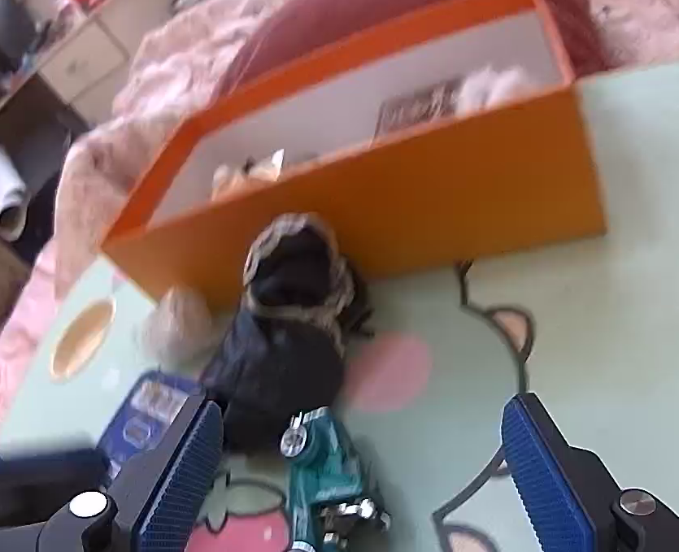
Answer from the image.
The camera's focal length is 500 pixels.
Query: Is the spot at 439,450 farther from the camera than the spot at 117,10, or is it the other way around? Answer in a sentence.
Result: In this photo, of the spot at 439,450 and the spot at 117,10, the more distant one is the spot at 117,10.
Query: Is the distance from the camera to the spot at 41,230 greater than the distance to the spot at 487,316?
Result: Yes
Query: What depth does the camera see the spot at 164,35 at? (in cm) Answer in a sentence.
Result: The spot at 164,35 sits 90.1 centimetres from the camera.
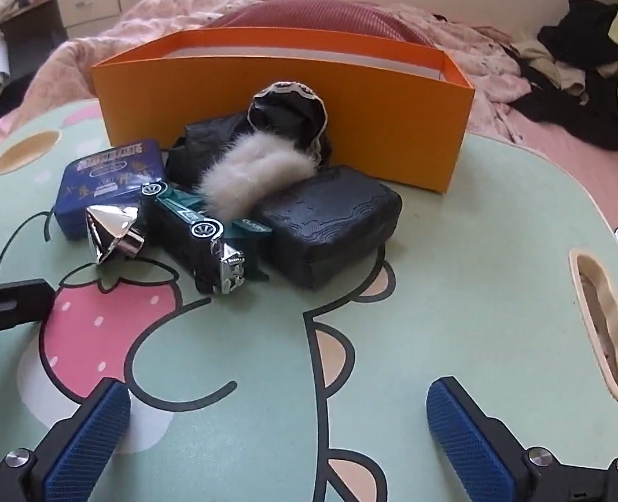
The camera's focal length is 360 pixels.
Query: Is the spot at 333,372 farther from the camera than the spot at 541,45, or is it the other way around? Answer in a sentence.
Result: In this photo, of the spot at 333,372 and the spot at 541,45, the more distant one is the spot at 541,45.
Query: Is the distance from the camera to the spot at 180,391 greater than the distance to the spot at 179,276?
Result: No
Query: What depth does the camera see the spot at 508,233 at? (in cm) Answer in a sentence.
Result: The spot at 508,233 sits 18.6 centimetres from the camera.
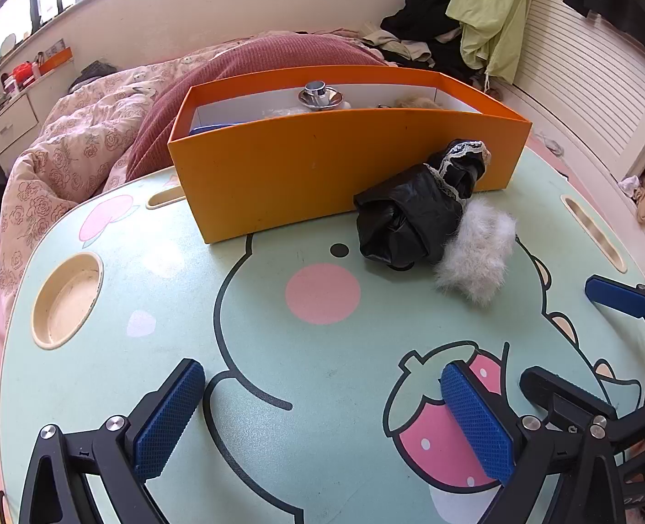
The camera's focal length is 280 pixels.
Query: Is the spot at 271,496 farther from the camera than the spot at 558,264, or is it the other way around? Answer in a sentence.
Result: In this photo, of the spot at 271,496 and the spot at 558,264, the more distant one is the spot at 558,264.
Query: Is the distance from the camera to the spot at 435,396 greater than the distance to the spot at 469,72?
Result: No
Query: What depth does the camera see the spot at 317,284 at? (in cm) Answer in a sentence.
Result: The spot at 317,284 sits 13.8 centimetres from the camera.
